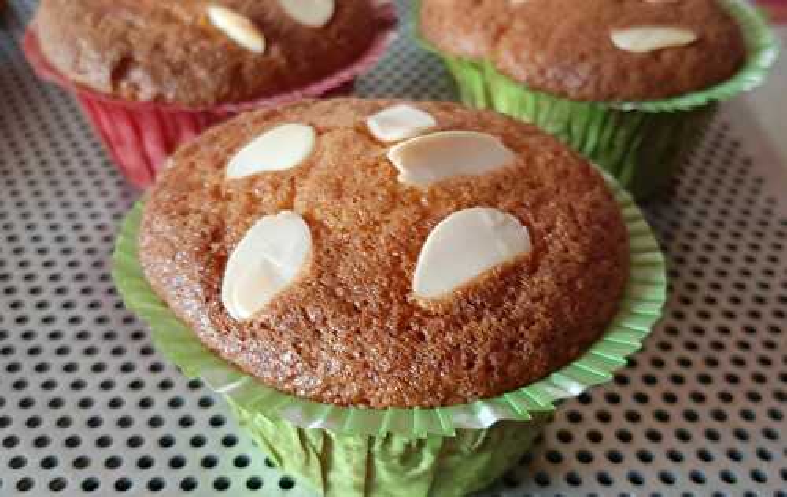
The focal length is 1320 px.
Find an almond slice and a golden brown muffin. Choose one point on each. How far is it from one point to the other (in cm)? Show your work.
Almond slice: at (447, 156), depth ≈ 19.7 cm
Golden brown muffin: at (380, 255), depth ≈ 18.7 cm
Offset in the image plane ≈ 1.8 cm
Depth offset = 19.7 - 18.7 = 1.0 cm
Straight-line distance = √(offset in the image plane² + depth offset²) = √(1.8² + 1.0²) = 2.1 cm
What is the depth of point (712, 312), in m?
0.233
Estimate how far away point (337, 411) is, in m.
0.177
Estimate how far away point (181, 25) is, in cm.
24.7
